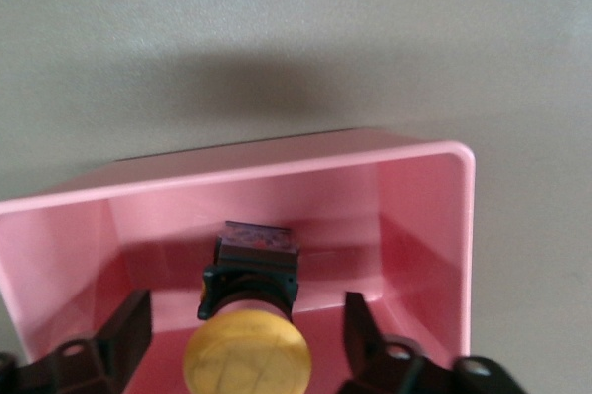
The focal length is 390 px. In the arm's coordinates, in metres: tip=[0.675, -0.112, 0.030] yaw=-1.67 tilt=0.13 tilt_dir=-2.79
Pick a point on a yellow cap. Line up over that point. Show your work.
Yellow cap: at (248, 354)
Spot straight below the gripper: (250, 269)
Offset right in the picture ~ -0.001 m
Offset up in the picture ~ 0.017 m (measured parallel to the ground, though from here the point appears below the landing spot)
Picture right, in the arm's axes = (cos(yaw), sin(yaw)) = (cos(-1.67), sin(-1.67)) = (-0.099, -0.995)
Picture up, in the arm's axes = (-sin(yaw), cos(yaw)) = (0.995, -0.099)
Move = offset right * picture right + offset up * picture up = -0.001 * (-0.099, -0.995) + 0.017 * (0.995, -0.099) = (0.017, -0.001) m
New position = tip + move = (0.675, -0.112) + (0.017, -0.001) = (0.692, -0.113) m
Distance to move = sqrt(0.017**2 + (-0.001)**2) = 0.017 m
Lined up before the move (within 0.02 m)? 0.017 < 0.02, so yes
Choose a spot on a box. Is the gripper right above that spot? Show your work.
Box: at (374, 202)
Spot straight below the gripper: (250, 269)
Offset right in the picture ~ 0.061 m
Offset up in the picture ~ 0.035 m
Picture right, in the arm's axes = (cos(yaw), sin(yaw)) = (cos(-1.67), sin(-1.67)) = (-0.099, -0.995)
Picture up, in the arm's axes = (-sin(yaw), cos(yaw)) = (0.995, -0.099)
Move = offset right * picture right + offset up * picture up = 0.061 * (-0.099, -0.995) + 0.035 * (0.995, -0.099) = (0.029, -0.064) m
New position = tip + move = (0.675, -0.112) + (0.029, -0.064) = (0.704, -0.176) m
Distance to move = sqrt(0.029**2 + (-0.064)**2) = 0.070 m
Lined up (within 0.02 m)? 0.070 >= 0.02, so no
